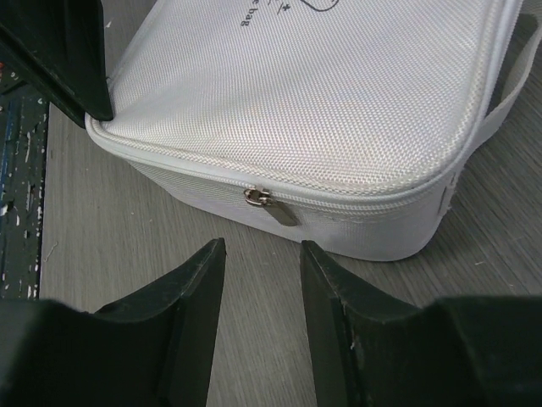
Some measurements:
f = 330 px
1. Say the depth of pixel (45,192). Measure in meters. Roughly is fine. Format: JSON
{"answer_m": 0.35}
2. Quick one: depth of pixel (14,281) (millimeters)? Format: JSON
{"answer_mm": 312}
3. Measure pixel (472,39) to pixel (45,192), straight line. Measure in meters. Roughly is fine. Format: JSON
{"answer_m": 0.39}
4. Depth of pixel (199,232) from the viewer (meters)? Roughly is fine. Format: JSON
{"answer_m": 0.26}
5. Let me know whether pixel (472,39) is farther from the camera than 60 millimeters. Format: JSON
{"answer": true}
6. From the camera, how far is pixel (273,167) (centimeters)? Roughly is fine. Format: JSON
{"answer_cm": 15}
